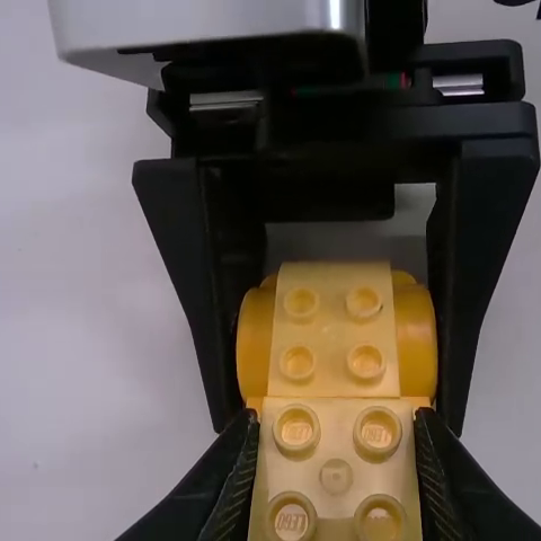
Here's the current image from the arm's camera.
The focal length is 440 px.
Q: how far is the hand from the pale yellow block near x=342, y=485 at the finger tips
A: about 13 millimeters
